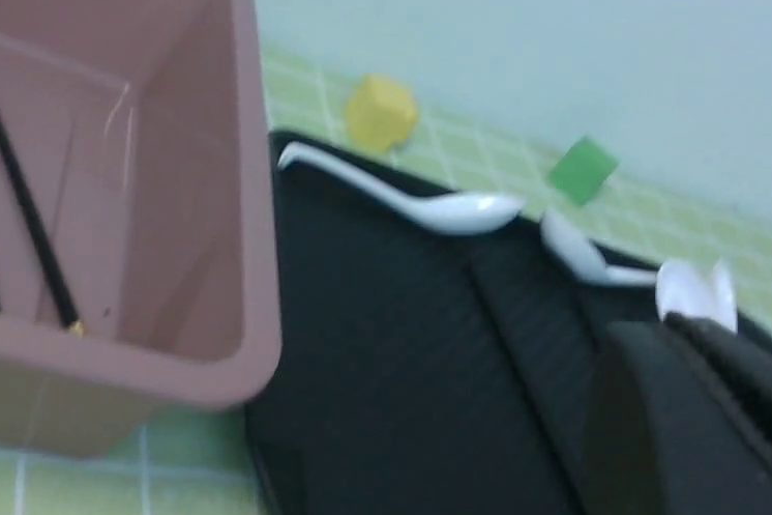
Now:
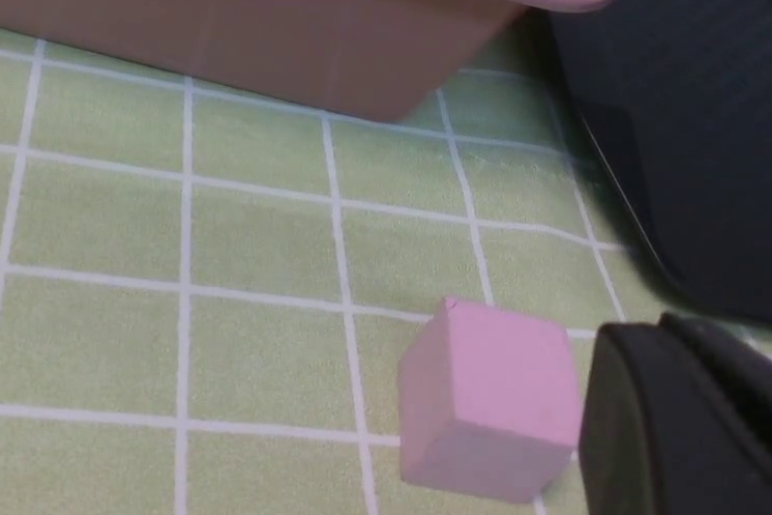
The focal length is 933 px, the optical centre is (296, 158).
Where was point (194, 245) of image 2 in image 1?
out of view
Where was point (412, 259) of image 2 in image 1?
out of view
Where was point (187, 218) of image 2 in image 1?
out of view
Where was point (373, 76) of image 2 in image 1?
[65, 429]
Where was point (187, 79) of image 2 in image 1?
out of view
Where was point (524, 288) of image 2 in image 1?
out of view
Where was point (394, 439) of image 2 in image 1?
out of view
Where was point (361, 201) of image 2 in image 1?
out of view
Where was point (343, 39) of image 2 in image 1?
[32, 408]
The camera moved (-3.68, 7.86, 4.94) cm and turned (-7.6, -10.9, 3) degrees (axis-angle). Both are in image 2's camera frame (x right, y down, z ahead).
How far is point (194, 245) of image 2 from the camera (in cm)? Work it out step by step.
Match in image 1: out of view, so can't triangulate
Estimated depth: about 26.2 cm
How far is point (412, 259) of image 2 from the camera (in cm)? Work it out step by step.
Match in image 1: out of view, so can't triangulate
Estimated depth: about 28.5 cm
